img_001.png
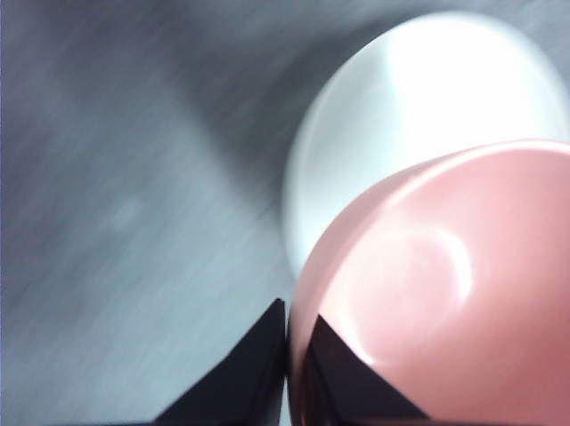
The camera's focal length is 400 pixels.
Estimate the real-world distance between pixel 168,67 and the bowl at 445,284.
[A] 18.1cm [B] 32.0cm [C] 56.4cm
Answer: A
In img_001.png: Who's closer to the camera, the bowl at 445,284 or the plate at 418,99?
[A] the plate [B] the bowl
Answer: B
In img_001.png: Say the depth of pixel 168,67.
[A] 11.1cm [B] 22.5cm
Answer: B
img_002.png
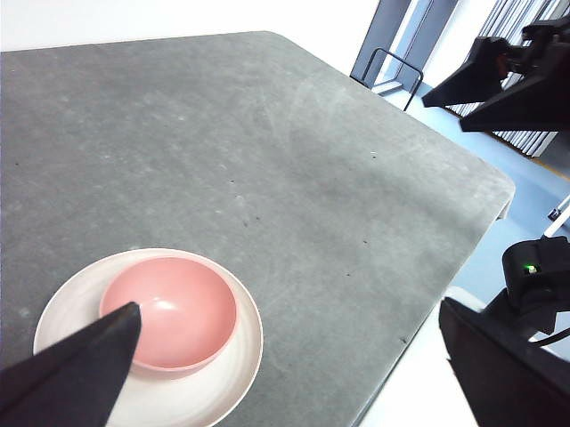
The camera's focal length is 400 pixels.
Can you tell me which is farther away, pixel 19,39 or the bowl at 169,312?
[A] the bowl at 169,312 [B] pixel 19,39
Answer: B
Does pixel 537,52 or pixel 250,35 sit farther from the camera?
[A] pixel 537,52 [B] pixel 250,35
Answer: B
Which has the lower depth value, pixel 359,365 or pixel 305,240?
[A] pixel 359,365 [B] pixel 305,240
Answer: A
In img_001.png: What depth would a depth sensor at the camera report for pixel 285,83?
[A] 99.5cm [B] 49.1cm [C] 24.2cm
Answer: C
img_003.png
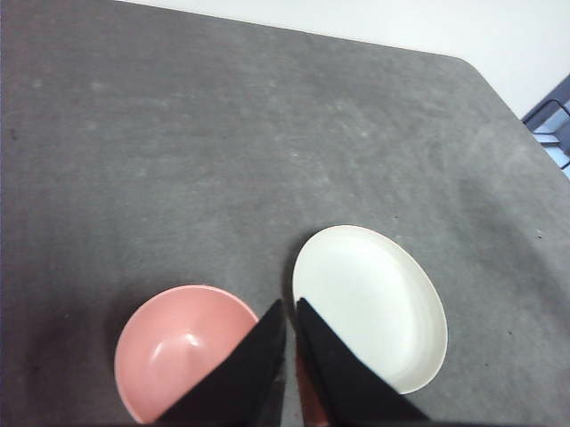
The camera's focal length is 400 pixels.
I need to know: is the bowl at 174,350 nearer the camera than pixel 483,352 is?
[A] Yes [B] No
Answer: A
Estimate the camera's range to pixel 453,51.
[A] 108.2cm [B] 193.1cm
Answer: A
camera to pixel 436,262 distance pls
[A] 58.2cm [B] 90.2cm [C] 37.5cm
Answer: A
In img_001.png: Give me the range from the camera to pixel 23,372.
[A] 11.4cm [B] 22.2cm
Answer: B
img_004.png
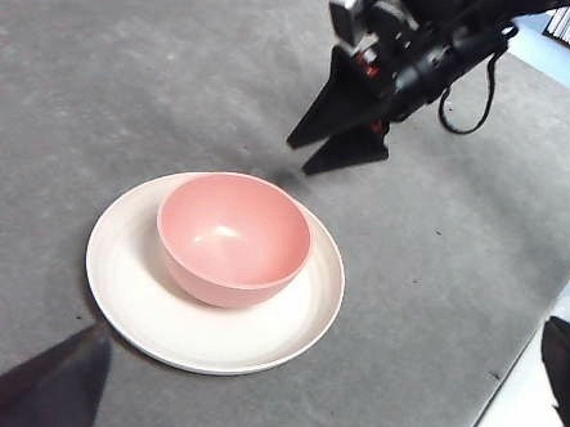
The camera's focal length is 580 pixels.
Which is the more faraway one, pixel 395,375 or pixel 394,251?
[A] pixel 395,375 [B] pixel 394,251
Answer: B
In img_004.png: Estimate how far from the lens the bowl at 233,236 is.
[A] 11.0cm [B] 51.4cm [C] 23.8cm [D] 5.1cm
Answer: B
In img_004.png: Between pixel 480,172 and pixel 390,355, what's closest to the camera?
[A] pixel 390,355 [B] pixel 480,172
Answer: A
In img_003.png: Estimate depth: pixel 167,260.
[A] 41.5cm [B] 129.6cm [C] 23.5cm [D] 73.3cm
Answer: A
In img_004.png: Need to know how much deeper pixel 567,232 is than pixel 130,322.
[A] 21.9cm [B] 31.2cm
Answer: A
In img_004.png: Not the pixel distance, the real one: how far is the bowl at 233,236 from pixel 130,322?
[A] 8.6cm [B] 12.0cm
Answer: B
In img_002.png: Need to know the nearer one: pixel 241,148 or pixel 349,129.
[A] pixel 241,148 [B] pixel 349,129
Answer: A
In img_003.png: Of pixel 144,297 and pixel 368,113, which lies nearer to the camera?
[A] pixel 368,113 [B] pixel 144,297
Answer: B
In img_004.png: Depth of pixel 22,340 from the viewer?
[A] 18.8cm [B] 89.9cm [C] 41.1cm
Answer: C
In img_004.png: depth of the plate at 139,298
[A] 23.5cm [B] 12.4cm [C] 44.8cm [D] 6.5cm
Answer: C
